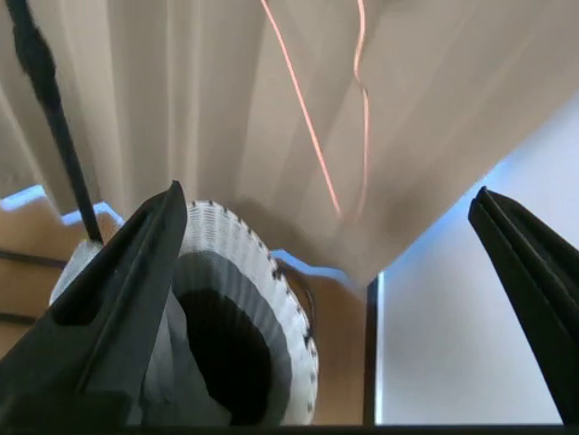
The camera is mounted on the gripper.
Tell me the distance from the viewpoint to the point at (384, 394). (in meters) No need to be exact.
0.97
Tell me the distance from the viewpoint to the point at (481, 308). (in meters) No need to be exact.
0.72
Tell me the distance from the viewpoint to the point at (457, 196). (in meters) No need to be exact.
0.82
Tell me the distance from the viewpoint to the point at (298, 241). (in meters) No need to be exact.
1.16
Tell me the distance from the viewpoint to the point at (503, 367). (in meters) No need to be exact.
0.65
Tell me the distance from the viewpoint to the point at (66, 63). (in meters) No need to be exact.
0.71
